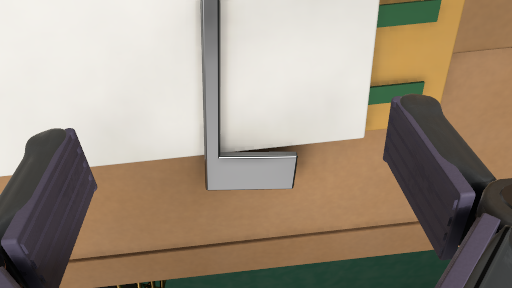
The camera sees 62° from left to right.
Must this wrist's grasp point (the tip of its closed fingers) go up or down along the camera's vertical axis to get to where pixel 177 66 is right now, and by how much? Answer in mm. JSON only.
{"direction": "up", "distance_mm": 42}

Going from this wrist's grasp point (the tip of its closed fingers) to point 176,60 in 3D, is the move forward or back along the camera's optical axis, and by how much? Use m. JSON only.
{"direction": "forward", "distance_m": 0.092}

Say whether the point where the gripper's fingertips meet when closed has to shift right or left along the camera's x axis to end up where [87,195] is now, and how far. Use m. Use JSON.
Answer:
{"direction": "left", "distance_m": 0.047}

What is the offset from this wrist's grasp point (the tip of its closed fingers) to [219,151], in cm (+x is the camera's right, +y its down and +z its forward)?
(-1.7, 0.5, 12.6)

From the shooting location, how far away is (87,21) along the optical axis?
0.693 ft

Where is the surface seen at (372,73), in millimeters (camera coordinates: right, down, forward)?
(69, -42, 251)

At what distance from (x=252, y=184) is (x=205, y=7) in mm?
122

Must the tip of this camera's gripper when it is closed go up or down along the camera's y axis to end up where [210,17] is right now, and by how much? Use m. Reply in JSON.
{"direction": "up", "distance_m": 0.062}

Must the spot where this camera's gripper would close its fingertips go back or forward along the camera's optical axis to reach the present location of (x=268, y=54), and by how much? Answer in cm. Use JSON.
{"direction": "forward", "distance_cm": 9.4}

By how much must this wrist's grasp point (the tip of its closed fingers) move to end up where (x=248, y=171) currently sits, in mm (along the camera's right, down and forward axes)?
(1, 19, 137)

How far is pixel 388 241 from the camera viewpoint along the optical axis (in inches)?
13.97

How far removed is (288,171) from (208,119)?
2.60 inches

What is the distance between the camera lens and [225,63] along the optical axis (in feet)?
0.760

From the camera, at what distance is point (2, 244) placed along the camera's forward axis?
93mm

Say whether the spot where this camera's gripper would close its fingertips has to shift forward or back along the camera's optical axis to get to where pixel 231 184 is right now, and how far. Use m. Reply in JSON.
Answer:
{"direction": "forward", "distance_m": 0.143}

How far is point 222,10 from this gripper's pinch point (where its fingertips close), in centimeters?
10.3

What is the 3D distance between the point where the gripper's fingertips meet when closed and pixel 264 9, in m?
0.104

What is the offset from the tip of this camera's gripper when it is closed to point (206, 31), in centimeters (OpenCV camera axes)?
(-1.9, -5.6, 7.7)

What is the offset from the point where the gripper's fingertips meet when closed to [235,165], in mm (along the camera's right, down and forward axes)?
(-7, 14, 133)
